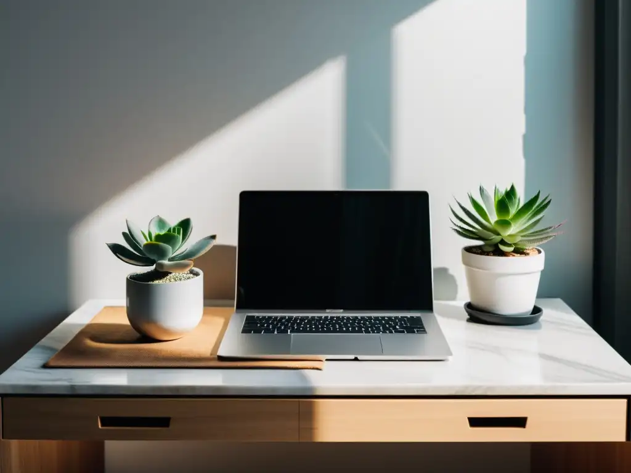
Q: How much distance lies between the laptop keyboard at pixel (333, 324) and the cork mat at pixel (150, 352), point to point? No need to be exact. Write numbers in words.
A: Twenty-eight centimetres
Q: Planning a pinch grasp: is the round white pot at pixel (503, 282) narrower than the 20 centimetres finger gap? (Y/N)
A: Y
Q: How far from the camera would you say the gray saucer at pixel (503, 318) is? No need to be exact. Write numbers in words.
A: One hundred fifty-two centimetres
Q: What's the span of the cork mat at pixel (150, 352) along its longest direction? No need to be exact. Write numbers in words.
A: Thirty-nine centimetres
Q: If I'm looking through this camera, how far away is the cork mat at pixel (150, 352)? No need to be exact. Write numbers in words.
A: One hundred forty-two centimetres
Q: Okay, and how long is the laptop keyboard? No need to be exact. Write numbers in words.
A: Twenty-eight centimetres
Q: Need to know how long the gray saucer at pixel (503, 318) is before moving on. No need to be exact. Write numbers in words.
A: Eleven centimetres
Q: From where this photo was taken, how far away is the laptop at pixel (333, 278)? No need to be exact. Write numbers in words.
A: One hundred fifty-eight centimetres
